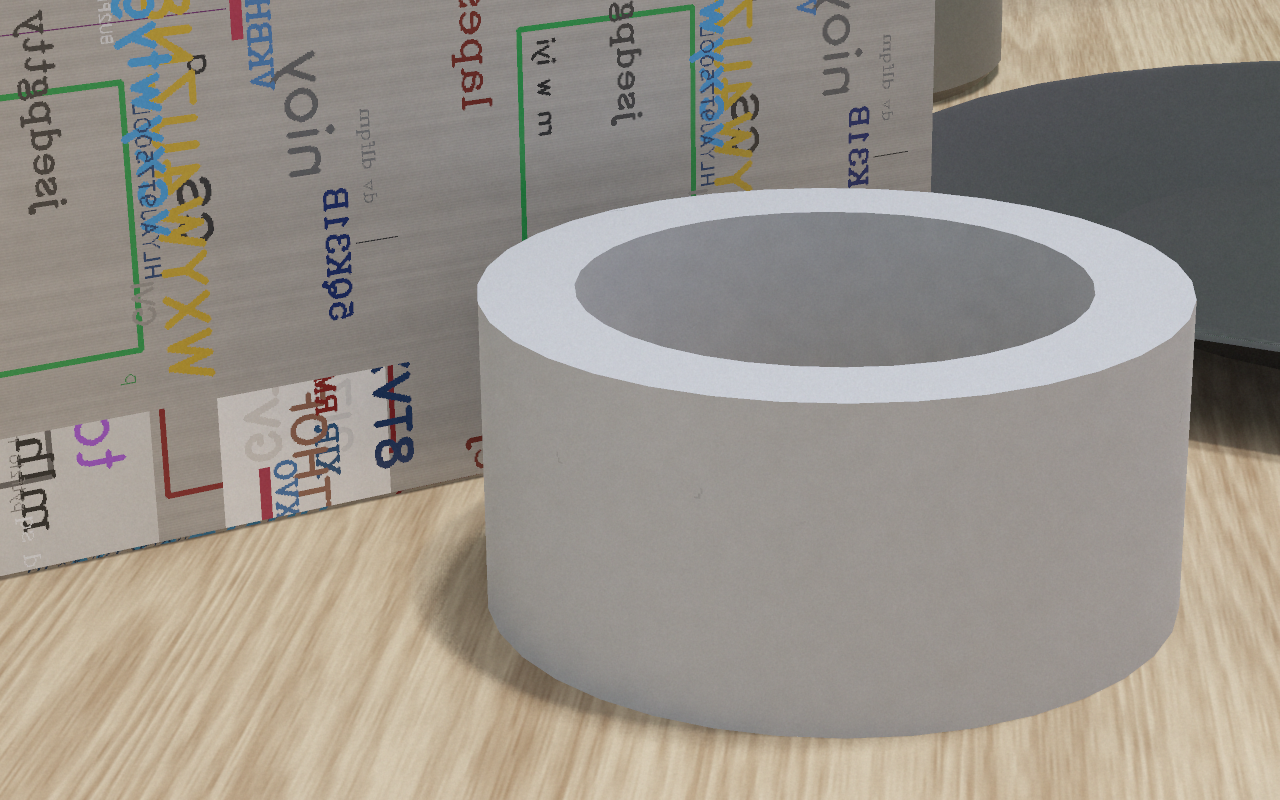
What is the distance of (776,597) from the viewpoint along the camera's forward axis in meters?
0.37

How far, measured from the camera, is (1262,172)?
629mm

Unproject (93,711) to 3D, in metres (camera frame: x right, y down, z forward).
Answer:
(-0.076, 0.043, 0.388)

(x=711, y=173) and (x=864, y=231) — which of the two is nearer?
(x=864, y=231)

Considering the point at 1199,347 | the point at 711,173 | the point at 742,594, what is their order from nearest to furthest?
the point at 742,594
the point at 711,173
the point at 1199,347

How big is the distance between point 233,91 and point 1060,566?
14.7 centimetres

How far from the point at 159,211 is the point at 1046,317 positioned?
13.7cm

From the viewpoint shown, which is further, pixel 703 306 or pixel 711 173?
pixel 711 173

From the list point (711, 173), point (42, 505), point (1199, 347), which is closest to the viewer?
point (42, 505)

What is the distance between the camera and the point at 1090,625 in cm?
38.4

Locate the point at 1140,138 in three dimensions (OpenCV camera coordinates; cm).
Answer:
(11.3, -5.9, 63.4)

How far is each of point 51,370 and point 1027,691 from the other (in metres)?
0.16

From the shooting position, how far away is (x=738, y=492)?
1.207 ft

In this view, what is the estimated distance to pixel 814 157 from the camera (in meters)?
0.48

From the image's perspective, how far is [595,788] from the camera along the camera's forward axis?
0.36 metres

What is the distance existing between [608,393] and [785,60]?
122 millimetres

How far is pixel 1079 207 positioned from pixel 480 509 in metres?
0.19

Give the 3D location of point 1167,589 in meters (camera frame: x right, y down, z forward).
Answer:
(0.076, 0.027, 0.402)

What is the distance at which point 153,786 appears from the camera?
0.37 meters

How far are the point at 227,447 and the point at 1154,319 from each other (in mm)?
149

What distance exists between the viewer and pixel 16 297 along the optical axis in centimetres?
41.9

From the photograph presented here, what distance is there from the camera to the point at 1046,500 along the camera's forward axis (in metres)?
0.37
